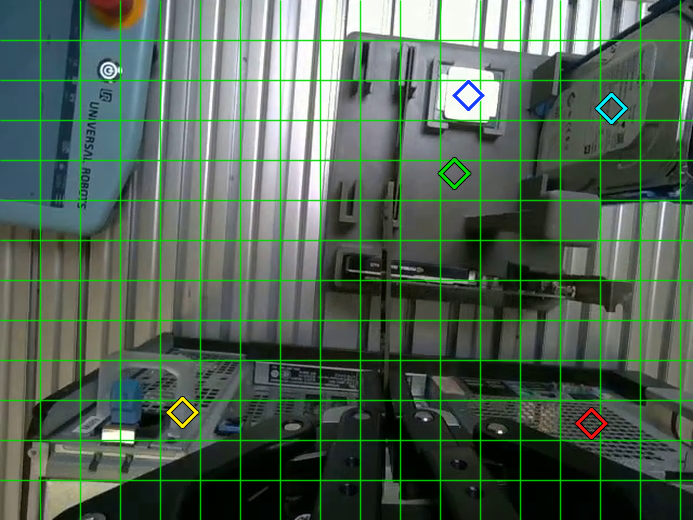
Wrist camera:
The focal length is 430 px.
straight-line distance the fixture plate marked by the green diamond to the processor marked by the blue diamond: 6.2 centimetres
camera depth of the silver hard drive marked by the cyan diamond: 27.0 centimetres
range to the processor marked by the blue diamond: 34.2 centimetres
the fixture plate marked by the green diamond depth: 35.9 centimetres
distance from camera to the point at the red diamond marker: 28.2 centimetres
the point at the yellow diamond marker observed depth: 22.3 centimetres
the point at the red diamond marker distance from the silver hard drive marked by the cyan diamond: 20.6 centimetres
